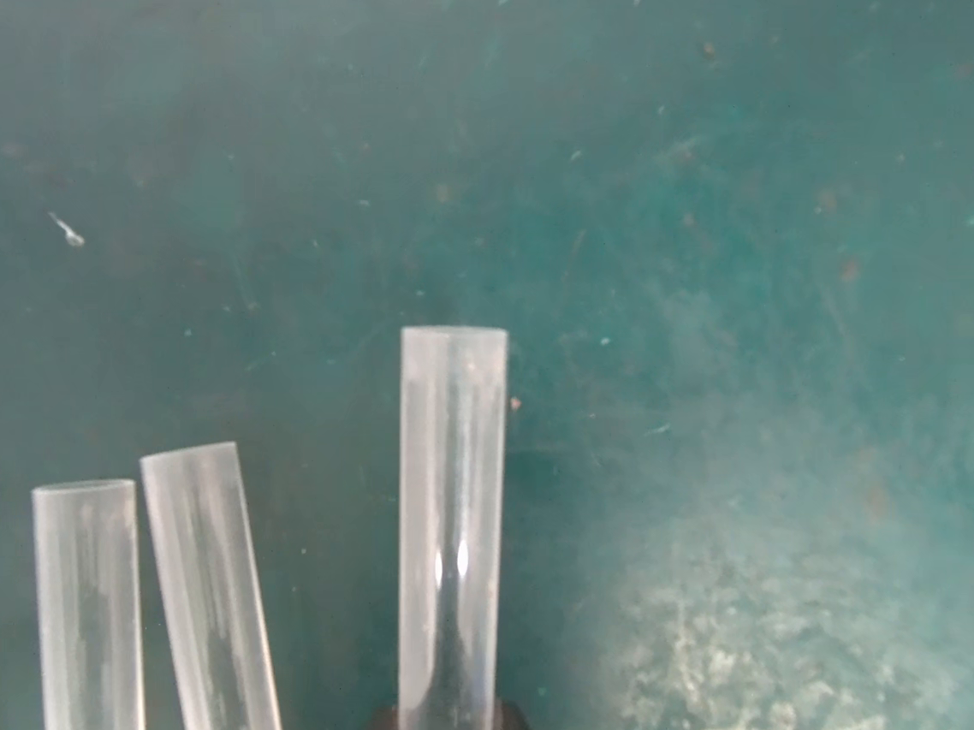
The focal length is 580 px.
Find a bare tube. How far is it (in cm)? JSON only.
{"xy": [193, 480], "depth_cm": 10.2}
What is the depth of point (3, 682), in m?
0.106
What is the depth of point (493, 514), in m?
0.096
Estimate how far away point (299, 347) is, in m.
0.100
